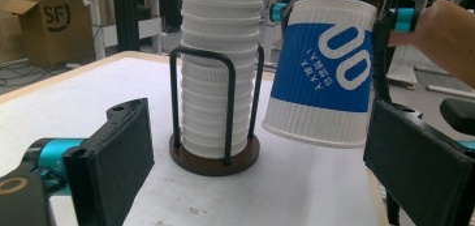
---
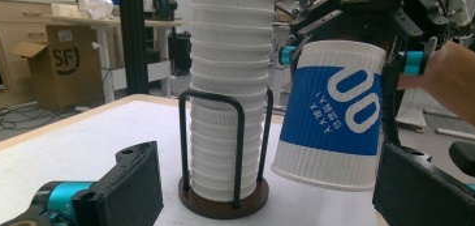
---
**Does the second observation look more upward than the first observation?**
yes

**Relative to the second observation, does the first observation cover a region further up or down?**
down

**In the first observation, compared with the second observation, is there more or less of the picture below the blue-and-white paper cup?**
more

